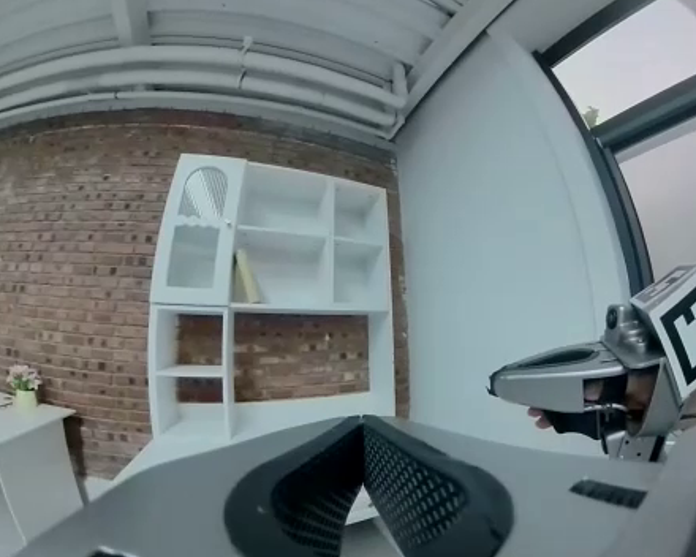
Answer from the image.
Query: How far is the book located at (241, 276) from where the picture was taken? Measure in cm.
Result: 92.0 centimetres
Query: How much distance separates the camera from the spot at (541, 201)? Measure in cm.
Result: 73.2 centimetres
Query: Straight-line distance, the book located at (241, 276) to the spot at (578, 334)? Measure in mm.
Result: 1243 millimetres
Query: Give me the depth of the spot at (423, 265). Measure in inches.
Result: 54.7 inches
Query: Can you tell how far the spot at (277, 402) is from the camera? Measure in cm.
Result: 104.8 centimetres
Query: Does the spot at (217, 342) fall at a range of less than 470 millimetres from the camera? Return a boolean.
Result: False
